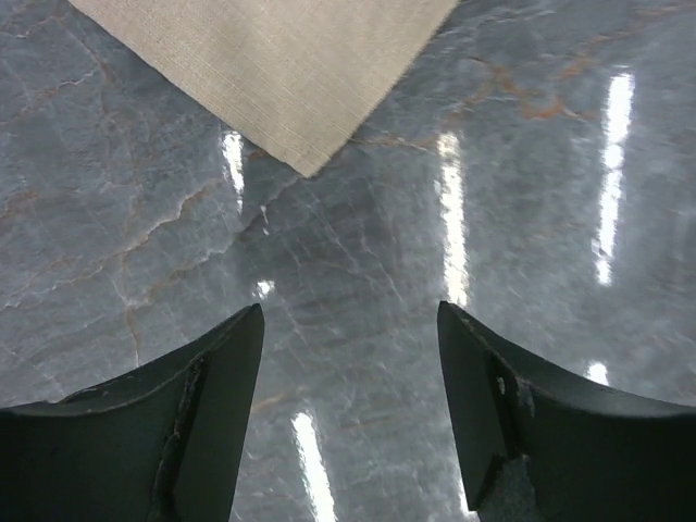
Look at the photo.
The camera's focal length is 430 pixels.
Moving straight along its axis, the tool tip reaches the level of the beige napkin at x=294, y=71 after 67 mm.
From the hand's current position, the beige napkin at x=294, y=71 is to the left.
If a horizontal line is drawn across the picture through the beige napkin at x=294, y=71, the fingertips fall below it.
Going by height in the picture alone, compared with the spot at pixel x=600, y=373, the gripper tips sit higher.
